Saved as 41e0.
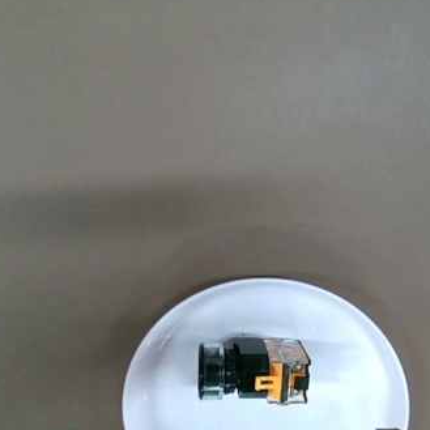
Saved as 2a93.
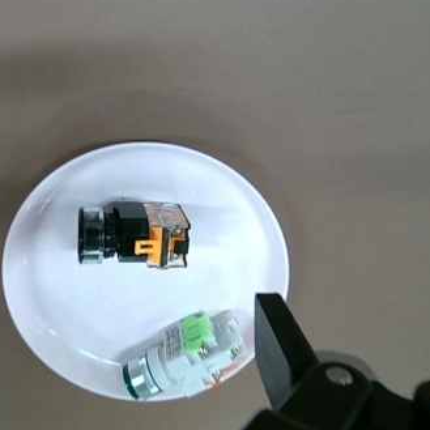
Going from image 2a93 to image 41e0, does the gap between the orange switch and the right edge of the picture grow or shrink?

shrink

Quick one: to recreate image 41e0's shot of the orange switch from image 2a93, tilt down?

no

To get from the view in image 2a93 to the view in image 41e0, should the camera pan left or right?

left

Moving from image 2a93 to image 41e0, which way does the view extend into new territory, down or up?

up

